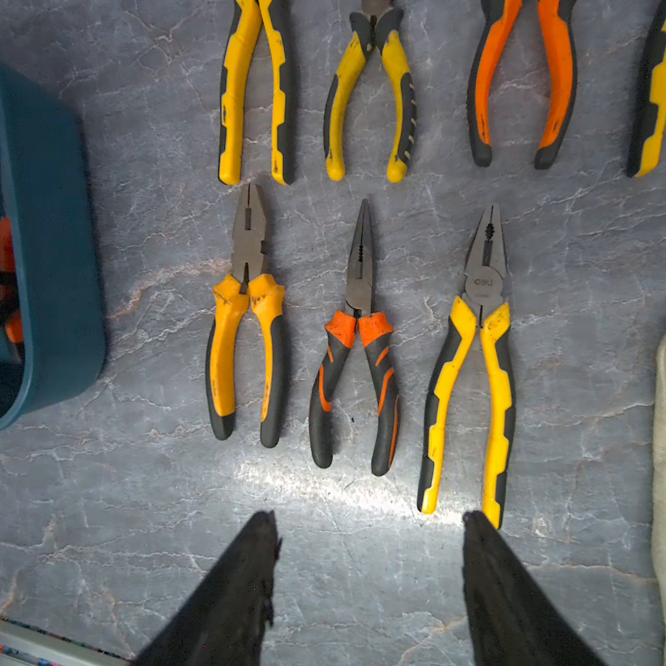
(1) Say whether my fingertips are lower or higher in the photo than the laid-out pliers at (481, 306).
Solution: Lower.
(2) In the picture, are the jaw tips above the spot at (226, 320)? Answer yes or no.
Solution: No.
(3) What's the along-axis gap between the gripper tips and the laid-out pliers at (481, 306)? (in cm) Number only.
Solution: 13.7
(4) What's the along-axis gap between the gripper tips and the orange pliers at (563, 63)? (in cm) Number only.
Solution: 17.9
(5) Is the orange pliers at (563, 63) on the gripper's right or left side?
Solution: right
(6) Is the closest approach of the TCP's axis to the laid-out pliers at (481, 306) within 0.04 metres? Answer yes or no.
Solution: No.
